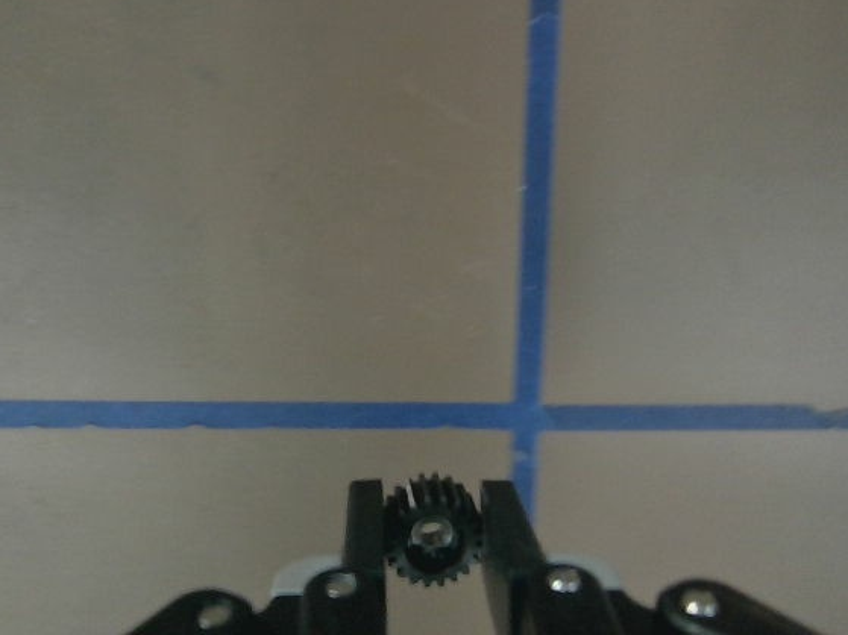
From the viewpoint of this photo, the small black toothed bearing gear seen at (431,513) is 5.5 inches away.
The span of the small black toothed bearing gear seen at (431,513) from edge to edge is 0.7 inches.
